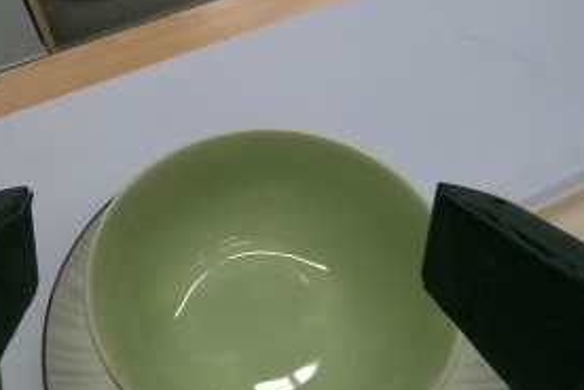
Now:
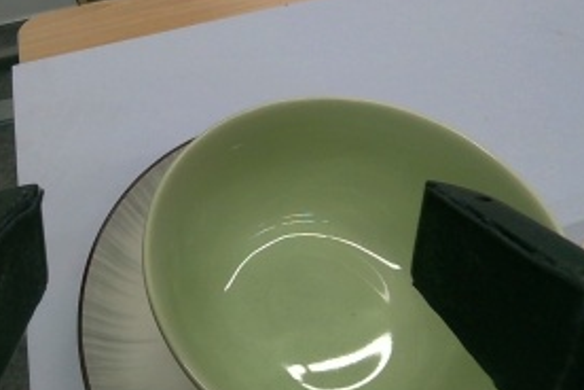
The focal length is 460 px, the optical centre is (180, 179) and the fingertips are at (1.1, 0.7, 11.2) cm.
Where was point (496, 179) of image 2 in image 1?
[401, 192]
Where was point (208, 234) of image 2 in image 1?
[154, 264]
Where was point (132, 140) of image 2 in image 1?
[89, 184]
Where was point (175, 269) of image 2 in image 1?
[122, 301]
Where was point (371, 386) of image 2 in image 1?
[310, 387]
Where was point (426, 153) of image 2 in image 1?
[343, 173]
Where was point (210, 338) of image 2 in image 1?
[165, 362]
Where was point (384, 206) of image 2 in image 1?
[315, 222]
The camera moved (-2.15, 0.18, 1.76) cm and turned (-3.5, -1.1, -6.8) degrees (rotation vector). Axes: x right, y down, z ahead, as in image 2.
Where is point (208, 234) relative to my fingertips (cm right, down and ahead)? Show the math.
In image 1: (154, 264)
Lens distortion: small
With the camera's turn undone = (154, 264) rotated by (3.5, 1.1, 6.8) degrees = (155, 232)
Disparity in x = 155 - 208 = -53 px
Pixels from centre = 155 - 180 = -25 px
Depth = (focal length * move right - pixels from centre * move ahead) / disparity = (460 * (-2.15) - (-25) * 1.76) / (-53) = (-989 - (-44)) / (-53) = -945 / (-53) = 17.8 cm
Right of the camera = (x - centre x) * depth / focal length = (208 - 180) * 17.8 / 460 = 1.1 cm
Down from the camera = (y - centre y) * depth / focal length = (234 - 179) * 17.8 / 460 = 2.1 cm
Offset = (right, down, depth) - fingertips = (1.1, 2.1, 17.8) - (1.1, 0.7, 11.2) = (0.0, 1.4, 6.6) cm
Between the fingers? no
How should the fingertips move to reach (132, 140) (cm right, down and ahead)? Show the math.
In image 1: (89, 184)
Lens distortion: small
With the camera's turn undone = (89, 184) rotated by (3.5, 1.1, 6.8) degrees = (100, 146)
Disparity in x = 100 - 132 = -32 px
Pixels from centre = 100 - 180 = -80 px
Depth = (focal length * move right - pixels from centre * move ahead) / disparity = (460 * (-2.15) - (-80) * 1.76) / (-32) = (-989 - (-140.8)) / (-32) = -848.2 / (-32) = 26.5 cm
Right of the camera = (x - centre x) * depth / focal length = (132 - 180) * 26.5 / 460 = -2.8 cm
Down from the camera = (y - centre y) * depth / focal length = (140 - 179) * 26.5 / 460 = -2.2 cm
Offset = (right, down, depth) - fingertips = (-2.8, -2.2, 26.5) - (1.1, 0.7, 11.2) = (-3.9, -2.9, 15.3) cm
Between the fingers? no
